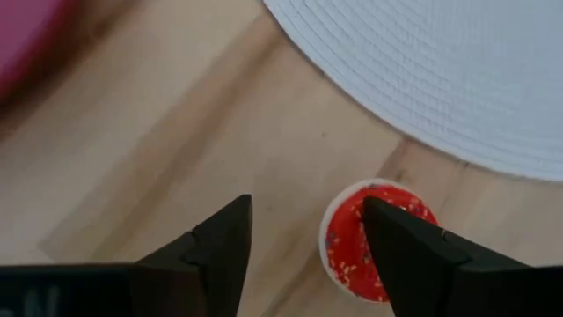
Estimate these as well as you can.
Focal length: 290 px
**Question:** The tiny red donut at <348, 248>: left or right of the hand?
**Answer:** Right

